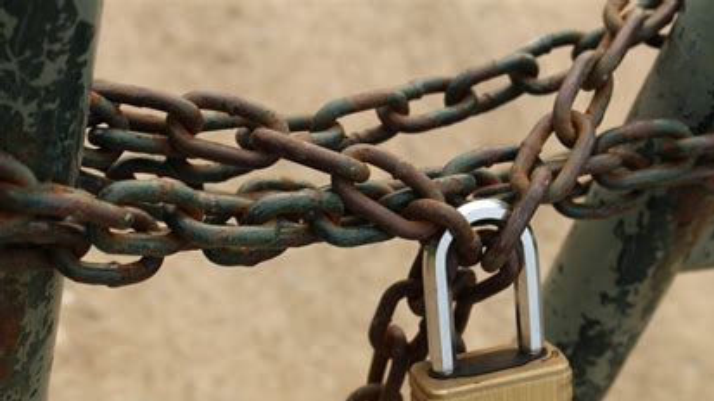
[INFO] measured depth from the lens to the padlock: 699mm
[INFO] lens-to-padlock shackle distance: 692mm
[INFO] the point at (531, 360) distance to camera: 710mm
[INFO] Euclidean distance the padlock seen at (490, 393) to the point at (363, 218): 79mm
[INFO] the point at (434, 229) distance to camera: 674mm
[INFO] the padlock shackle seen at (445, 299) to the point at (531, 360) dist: 41mm
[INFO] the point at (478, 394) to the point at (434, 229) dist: 63mm
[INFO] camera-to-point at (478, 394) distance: 697mm
